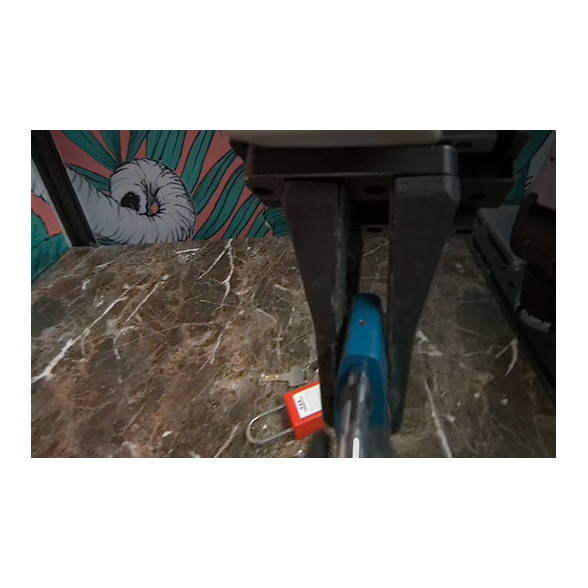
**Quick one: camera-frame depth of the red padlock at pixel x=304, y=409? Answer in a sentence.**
The red padlock at pixel x=304, y=409 is at a depth of 37.4 cm.

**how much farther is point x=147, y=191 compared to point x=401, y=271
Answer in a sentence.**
The extra depth of point x=147, y=191 over point x=401, y=271 is 62.7 cm.

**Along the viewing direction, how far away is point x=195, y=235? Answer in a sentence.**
From the look of it, point x=195, y=235 is 77.9 cm from the camera.

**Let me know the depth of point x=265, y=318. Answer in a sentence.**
The camera sees point x=265, y=318 at a depth of 51.2 cm.

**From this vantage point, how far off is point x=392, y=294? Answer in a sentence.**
The estimated depth of point x=392, y=294 from the camera is 11.2 cm.

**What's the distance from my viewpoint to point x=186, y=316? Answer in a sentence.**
Point x=186, y=316 is at a depth of 53.9 cm.

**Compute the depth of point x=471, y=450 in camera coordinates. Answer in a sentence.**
The distance from the camera to point x=471, y=450 comes out to 33.5 cm.

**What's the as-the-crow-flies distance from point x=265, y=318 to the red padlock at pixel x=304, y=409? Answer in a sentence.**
The real-world distance between point x=265, y=318 and the red padlock at pixel x=304, y=409 is approximately 16.3 cm.

